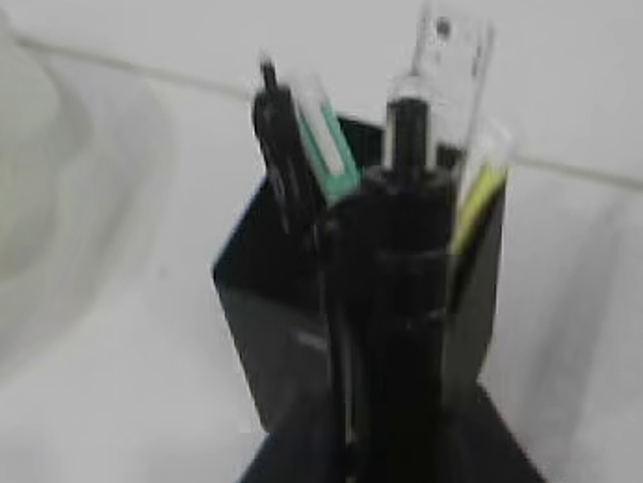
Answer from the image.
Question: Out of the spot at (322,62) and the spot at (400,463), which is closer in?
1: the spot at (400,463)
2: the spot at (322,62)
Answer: 1

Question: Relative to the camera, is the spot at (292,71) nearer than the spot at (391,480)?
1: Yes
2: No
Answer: 2

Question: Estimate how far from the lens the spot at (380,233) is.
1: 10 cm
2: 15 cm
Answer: 1

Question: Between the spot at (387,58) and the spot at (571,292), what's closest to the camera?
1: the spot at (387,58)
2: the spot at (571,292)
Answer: 2

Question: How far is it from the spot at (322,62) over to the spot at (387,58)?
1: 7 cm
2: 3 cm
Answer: 2

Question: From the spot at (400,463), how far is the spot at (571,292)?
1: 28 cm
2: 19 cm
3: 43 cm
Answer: 1

